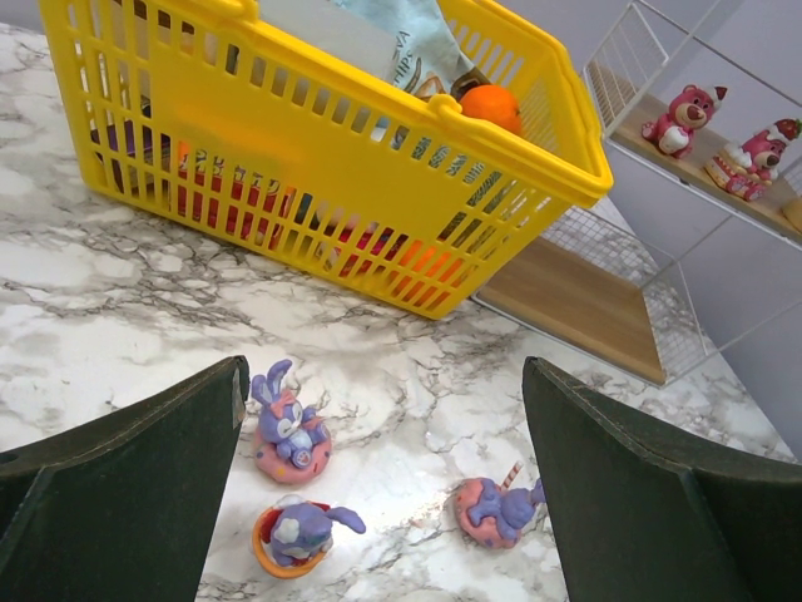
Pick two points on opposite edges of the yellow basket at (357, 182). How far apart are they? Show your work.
Real size ~ 45.1 cm
Edges: (79, 159), (604, 159)
Size in pixels = 604 - 79 = 525 px
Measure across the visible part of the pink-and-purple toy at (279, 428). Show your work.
Real size ~ 5.2 cm
Edges: (254, 442), (314, 410)
Size in pixels = sqrt((314 - 254)**2 + (442 - 410)**2) = 68 px
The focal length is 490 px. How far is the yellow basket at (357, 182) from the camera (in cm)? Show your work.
Distance = focal length * real size / size in pixels = 490 * 45.1 / 525 = 42.1 cm
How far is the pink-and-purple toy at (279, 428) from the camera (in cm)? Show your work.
Distance = focal length * real size / size in pixels = 490 * 5.2 / 68 = 37.5 cm
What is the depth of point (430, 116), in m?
0.34
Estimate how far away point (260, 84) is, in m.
0.35
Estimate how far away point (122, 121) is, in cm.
39.0
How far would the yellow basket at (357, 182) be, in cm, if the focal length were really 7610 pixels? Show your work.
Distance = focal length * real size / size in pixels = 7610 * 45.1 / 525 = 653.7 cm
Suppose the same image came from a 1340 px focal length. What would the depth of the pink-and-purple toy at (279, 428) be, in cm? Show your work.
Distance = focal length * real size / size in pixels = 1340 * 5.2 / 68 = 102.5 cm
